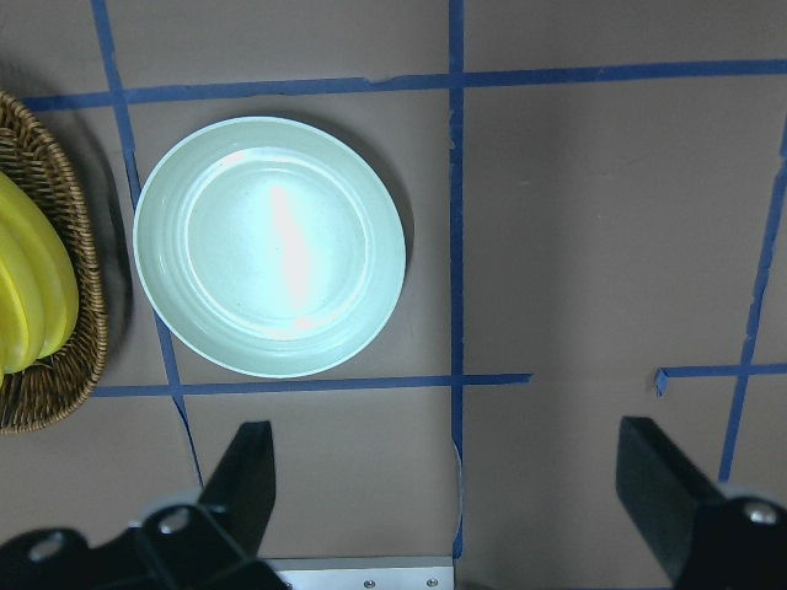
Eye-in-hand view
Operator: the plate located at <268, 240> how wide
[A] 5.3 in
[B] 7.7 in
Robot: [B]
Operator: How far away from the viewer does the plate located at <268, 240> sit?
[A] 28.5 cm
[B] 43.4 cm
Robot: [B]
